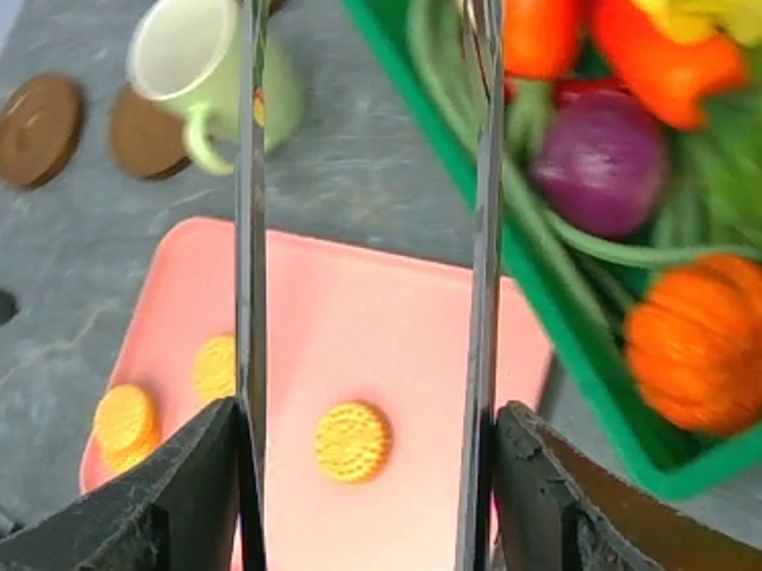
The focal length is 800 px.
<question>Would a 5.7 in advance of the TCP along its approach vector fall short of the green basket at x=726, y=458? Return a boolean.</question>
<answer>False</answer>
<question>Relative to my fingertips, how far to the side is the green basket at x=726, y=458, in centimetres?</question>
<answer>14.8 to the right</answer>
